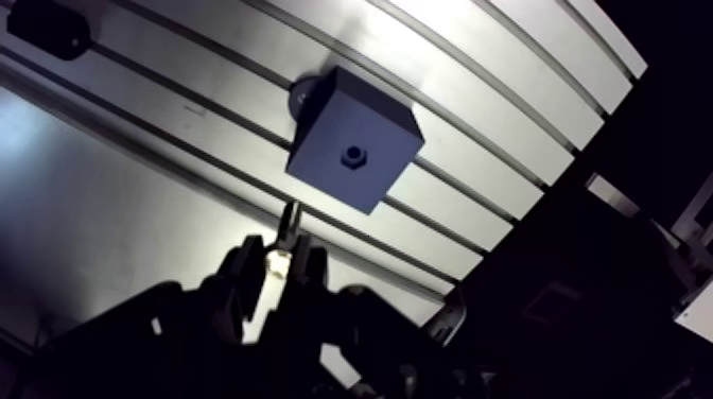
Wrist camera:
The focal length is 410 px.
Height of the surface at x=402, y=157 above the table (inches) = 2.7
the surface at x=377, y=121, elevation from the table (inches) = 2.7
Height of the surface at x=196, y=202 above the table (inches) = 0.6
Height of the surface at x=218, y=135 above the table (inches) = 0.0
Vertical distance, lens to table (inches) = 13.1
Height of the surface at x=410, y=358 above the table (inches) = 10.7
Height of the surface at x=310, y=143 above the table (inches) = 2.7
